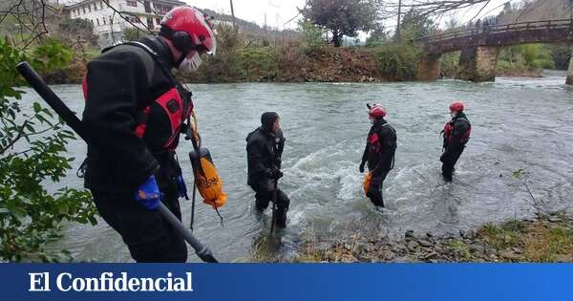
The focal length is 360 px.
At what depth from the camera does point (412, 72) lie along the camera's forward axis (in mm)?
34219

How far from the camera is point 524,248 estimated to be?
4852 millimetres

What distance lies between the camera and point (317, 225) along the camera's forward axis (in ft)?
21.1

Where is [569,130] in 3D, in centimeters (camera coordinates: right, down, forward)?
(1086, -77, 1399)

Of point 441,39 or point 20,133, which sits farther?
point 441,39

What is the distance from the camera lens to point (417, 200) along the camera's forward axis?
7672mm

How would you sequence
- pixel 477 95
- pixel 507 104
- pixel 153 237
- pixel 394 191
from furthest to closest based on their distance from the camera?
pixel 477 95 → pixel 507 104 → pixel 394 191 → pixel 153 237

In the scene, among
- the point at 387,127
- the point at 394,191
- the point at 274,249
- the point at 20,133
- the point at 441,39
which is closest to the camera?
the point at 20,133

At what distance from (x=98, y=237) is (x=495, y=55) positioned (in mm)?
37874

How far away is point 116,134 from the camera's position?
2.10 m

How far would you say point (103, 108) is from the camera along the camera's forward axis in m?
2.06

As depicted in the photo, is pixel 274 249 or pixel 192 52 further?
pixel 274 249

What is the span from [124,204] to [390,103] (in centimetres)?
1891

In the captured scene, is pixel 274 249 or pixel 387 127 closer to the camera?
pixel 274 249

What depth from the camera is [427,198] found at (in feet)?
25.5

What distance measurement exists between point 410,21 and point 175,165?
2.95 m

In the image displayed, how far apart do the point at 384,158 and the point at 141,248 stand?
494 centimetres

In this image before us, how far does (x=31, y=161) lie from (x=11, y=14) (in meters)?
1.37

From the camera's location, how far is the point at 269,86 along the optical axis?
27.6 m

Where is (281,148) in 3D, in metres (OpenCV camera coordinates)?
(-0.09, -0.03, 6.20)

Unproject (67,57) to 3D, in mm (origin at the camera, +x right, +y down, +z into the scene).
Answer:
(-1640, -693, 2730)

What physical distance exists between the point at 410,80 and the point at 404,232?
100 feet

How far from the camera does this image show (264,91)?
24.6 m
